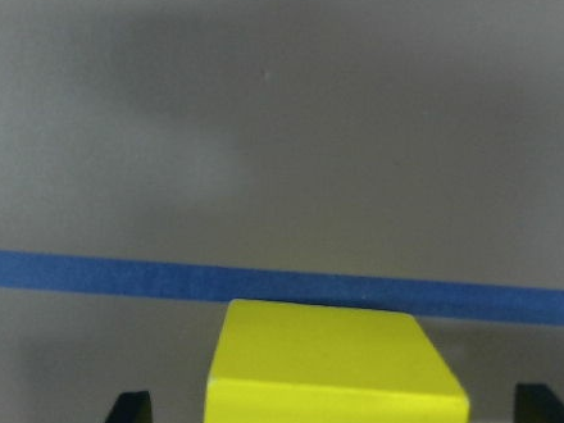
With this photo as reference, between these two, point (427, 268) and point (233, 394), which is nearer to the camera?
point (233, 394)

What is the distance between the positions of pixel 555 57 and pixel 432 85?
0.107 feet

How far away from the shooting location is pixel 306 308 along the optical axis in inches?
6.18

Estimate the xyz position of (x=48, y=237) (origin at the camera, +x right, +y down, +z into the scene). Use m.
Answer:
(-0.062, 0.007, 0.159)

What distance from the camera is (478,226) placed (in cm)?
15.9

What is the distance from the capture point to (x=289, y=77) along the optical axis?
0.153m

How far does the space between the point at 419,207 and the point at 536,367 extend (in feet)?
0.181

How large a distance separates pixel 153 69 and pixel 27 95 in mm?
33

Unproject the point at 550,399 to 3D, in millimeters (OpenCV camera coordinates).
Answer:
(60, 42, 135)

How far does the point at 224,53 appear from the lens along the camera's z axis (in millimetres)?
152

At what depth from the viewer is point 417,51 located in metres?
0.152

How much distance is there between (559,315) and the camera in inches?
6.38

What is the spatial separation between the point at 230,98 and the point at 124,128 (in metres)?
0.029

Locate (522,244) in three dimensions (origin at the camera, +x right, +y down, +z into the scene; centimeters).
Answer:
(6.4, 0.9, 15.9)

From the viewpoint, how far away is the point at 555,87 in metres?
0.154

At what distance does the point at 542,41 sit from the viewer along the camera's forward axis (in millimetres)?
152

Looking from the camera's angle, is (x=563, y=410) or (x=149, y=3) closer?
(x=563, y=410)

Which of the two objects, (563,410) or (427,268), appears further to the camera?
(427,268)

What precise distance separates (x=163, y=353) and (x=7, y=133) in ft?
0.234

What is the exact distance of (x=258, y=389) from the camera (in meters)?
0.112

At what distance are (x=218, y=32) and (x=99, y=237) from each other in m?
0.063
